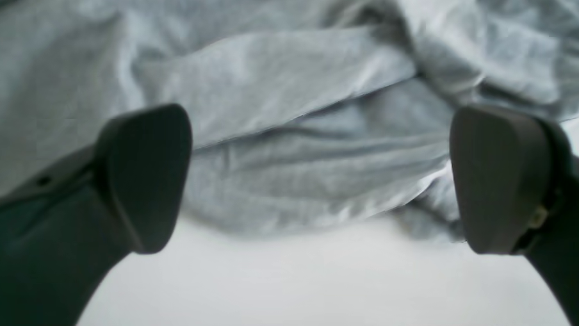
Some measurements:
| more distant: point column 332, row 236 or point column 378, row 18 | Point column 378, row 18. |
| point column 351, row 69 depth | 26.3 centimeters. |
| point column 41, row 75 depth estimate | 25.9 centimeters. |
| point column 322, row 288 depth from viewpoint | 23.5 centimeters. |
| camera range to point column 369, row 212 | 24.0 centimeters. |
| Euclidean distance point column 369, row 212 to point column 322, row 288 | 6.0 centimeters. |
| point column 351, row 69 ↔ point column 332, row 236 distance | 12.6 centimeters. |
